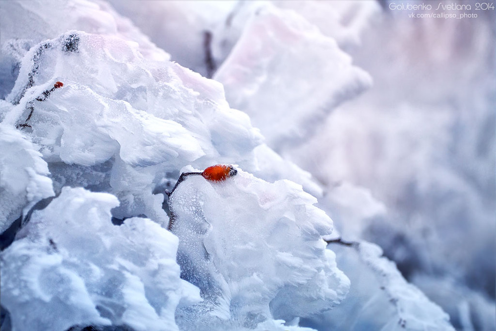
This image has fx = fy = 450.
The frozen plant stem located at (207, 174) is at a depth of 0.253 m.
